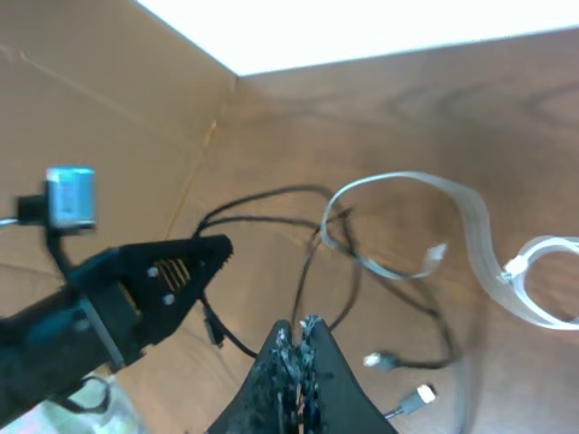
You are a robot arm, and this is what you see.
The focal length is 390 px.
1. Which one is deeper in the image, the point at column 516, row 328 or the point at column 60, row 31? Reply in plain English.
It's the point at column 60, row 31.
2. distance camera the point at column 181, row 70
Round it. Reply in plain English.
Approximately 0.92 metres.
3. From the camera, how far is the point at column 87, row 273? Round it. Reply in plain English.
I'd estimate 0.22 metres.
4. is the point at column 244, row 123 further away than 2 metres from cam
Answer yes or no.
no
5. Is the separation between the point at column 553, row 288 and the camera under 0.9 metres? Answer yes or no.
yes
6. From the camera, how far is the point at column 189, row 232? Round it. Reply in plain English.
Its depth is about 0.90 metres.
